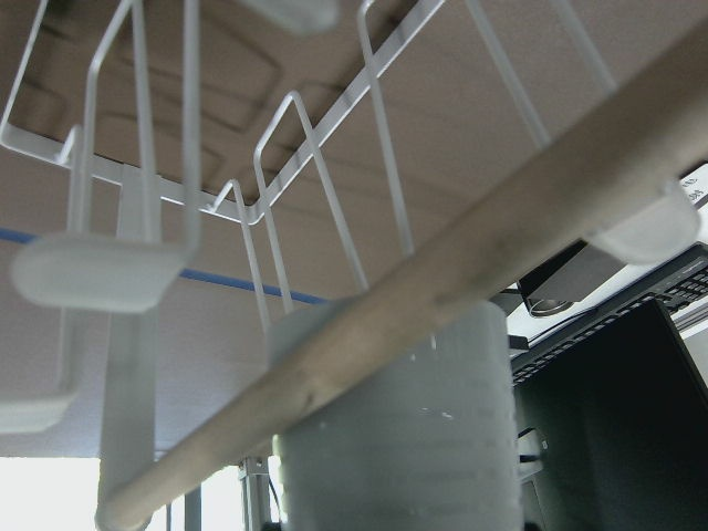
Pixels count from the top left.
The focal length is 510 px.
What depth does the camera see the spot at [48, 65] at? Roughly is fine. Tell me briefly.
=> Approximately 216 millimeters.
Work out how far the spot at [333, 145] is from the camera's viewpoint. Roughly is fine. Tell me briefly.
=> Somewhere near 281 millimeters.
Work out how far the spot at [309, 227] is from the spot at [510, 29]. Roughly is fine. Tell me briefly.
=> Best guess: 165 millimeters.
